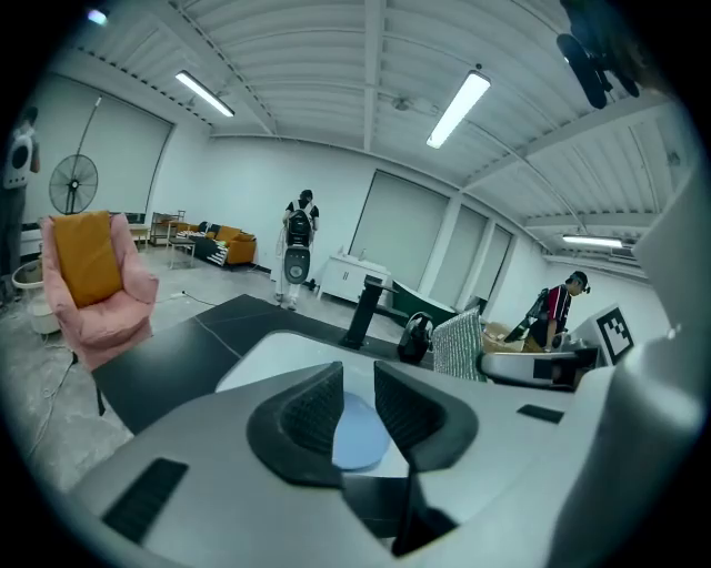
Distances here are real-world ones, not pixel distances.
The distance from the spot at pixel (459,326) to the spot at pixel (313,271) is 302 cm.
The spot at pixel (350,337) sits 46 cm from the camera.
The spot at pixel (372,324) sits 240 cm from the camera.
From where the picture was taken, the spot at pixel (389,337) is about 216 cm away.
